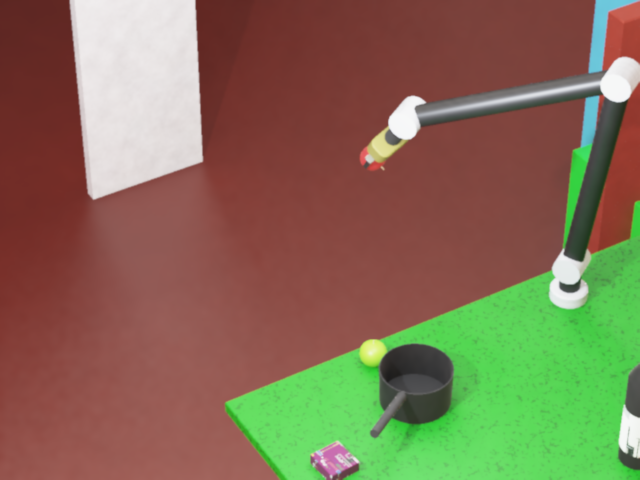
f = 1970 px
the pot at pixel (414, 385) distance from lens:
4.52 metres
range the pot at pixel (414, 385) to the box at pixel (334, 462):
0.33 metres
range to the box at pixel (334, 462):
4.29 metres
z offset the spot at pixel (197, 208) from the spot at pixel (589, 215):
1.76 metres
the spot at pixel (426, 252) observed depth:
6.15 metres
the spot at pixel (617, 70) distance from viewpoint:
4.29 metres
